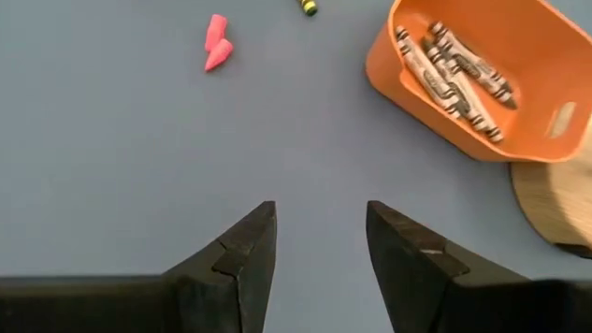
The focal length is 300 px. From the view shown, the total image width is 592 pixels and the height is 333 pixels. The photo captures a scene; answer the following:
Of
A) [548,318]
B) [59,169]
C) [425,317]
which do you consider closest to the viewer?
[548,318]

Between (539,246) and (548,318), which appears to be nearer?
(548,318)

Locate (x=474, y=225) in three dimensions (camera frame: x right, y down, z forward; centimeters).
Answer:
(14.2, 4.7, 24.1)

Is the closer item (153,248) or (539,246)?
(153,248)

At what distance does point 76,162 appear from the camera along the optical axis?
0.195 m

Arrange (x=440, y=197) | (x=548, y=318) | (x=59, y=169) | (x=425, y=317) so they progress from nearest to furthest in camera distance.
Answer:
(x=548, y=318), (x=425, y=317), (x=59, y=169), (x=440, y=197)

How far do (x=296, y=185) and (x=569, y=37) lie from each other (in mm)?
218

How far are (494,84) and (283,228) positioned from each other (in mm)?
200

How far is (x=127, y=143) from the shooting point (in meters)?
0.202

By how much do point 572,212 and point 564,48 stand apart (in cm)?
12.0

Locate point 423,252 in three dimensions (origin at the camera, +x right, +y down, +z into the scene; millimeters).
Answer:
(29, 20, 70)

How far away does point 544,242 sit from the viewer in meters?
0.251

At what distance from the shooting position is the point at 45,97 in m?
0.198

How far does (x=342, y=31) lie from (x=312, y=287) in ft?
0.647

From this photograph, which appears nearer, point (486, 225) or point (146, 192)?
point (146, 192)

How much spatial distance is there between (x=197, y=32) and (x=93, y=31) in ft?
0.230

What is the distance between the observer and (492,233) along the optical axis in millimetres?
243

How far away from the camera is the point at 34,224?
0.607 ft

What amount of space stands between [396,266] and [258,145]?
15.0cm

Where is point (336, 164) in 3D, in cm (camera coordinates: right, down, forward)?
(3.0, -0.2, 22.7)

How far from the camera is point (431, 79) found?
9.07 inches

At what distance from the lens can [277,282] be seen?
20.6 centimetres

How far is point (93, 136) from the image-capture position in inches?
7.83
